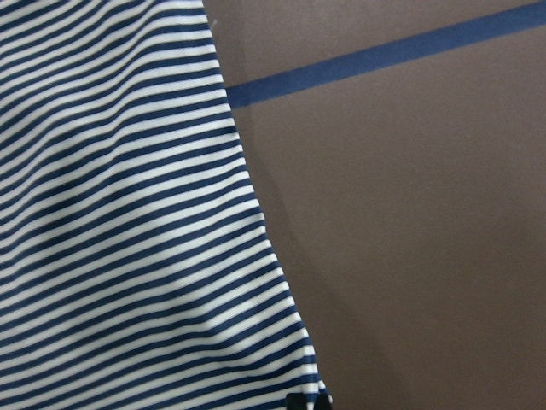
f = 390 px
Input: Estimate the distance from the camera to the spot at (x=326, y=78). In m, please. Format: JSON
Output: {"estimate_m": 0.170}
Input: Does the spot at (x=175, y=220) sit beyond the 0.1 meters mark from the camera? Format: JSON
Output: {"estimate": true}
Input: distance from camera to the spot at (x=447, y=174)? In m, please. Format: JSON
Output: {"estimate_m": 0.165}
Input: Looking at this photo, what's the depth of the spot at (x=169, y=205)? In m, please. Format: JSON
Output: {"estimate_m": 0.160}
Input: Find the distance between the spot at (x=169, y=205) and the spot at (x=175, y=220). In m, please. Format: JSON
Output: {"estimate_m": 0.007}
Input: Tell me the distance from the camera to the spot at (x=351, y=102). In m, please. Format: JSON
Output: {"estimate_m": 0.169}
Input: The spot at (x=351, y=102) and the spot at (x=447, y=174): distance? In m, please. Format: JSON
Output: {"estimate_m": 0.050}
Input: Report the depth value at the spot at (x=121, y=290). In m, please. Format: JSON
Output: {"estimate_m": 0.165}
